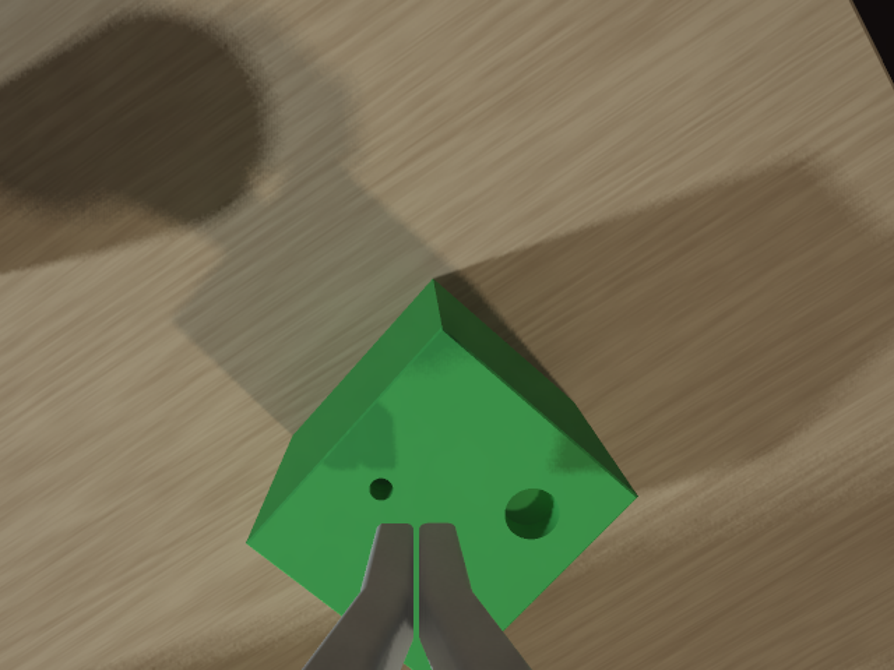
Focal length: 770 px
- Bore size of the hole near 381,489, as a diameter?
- approximately 0.2 in
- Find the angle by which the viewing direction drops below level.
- approximately 77 deg
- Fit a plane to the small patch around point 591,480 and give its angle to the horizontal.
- approximately 0 deg
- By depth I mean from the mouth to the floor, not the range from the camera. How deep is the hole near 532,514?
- approximately 0.3 in
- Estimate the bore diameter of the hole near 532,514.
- approximately 0.5 in
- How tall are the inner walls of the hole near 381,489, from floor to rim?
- approximately 0.3 in
